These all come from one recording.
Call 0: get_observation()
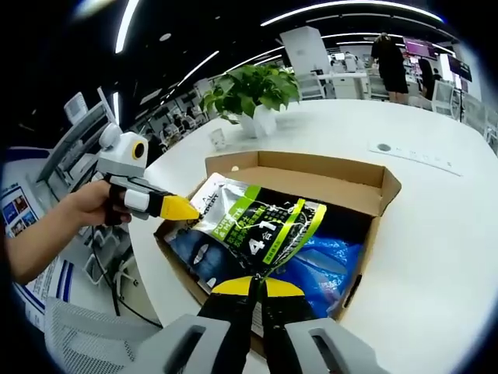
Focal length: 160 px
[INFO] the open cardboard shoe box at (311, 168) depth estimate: 31.7 cm
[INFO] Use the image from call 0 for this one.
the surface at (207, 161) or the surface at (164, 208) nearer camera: the surface at (164, 208)
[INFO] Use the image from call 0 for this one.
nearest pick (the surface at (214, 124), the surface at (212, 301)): the surface at (212, 301)
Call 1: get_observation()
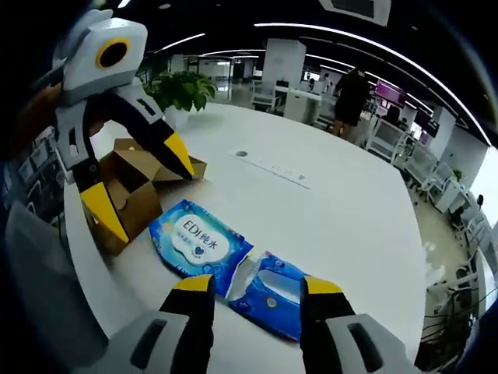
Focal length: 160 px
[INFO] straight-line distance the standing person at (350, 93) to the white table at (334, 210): 248.5 cm
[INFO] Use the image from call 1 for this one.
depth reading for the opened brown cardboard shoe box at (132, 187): 35.6 cm
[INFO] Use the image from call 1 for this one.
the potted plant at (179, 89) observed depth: 53.8 cm
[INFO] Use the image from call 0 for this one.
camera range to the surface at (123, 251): 156.0 cm
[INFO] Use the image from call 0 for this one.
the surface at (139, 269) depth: 32.3 cm
